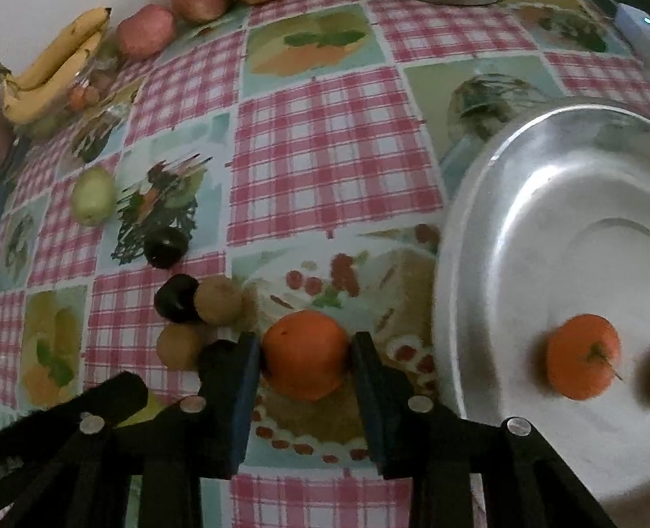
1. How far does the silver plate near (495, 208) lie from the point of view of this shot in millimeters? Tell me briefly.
Maybe 141 millimeters.
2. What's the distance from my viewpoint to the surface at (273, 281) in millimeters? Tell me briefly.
Maybe 176 millimeters.
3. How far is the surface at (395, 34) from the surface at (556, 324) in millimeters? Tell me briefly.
I get 238 millimeters.
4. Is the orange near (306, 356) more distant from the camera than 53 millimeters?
yes
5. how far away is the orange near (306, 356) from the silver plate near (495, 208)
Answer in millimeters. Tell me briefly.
Straight line: 107 millimeters.
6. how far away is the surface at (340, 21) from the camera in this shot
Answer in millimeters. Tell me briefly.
Roughly 244 millimeters.
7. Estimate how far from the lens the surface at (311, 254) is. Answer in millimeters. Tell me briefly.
That's 176 millimeters.
